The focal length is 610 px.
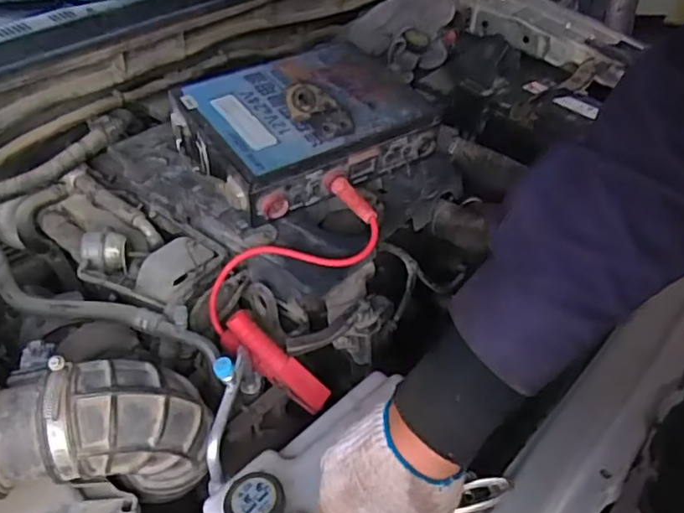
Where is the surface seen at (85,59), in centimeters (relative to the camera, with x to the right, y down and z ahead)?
(-33.1, -25.6, 78.3)

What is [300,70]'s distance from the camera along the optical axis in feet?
2.764

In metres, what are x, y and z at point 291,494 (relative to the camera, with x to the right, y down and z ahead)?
(-0.043, 0.201, 0.524)

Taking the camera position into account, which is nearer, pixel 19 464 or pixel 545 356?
pixel 545 356

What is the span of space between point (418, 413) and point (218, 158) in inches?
17.43

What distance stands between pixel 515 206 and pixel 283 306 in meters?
0.390

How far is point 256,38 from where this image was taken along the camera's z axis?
1.007 meters

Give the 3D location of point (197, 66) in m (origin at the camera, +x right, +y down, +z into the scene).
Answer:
(-0.224, -0.295, 0.937)

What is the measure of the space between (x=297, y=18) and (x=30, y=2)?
0.420m

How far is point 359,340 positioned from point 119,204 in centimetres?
39.0

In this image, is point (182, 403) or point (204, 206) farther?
point (204, 206)

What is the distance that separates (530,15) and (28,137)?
36.42 inches

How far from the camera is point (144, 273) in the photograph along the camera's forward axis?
2.531ft

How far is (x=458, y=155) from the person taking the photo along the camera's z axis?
895 mm

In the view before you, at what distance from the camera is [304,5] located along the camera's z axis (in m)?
1.045

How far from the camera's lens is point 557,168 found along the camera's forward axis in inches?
14.61

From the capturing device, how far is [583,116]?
996 millimetres

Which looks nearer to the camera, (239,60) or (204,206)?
(204,206)

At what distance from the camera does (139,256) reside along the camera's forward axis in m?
0.792

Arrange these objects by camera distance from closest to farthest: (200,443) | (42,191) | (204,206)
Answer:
1. (200,443)
2. (204,206)
3. (42,191)

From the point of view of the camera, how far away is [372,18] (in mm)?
1060

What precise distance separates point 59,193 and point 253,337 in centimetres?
43.5

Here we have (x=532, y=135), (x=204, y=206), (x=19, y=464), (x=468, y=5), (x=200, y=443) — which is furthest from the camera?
(x=468, y=5)
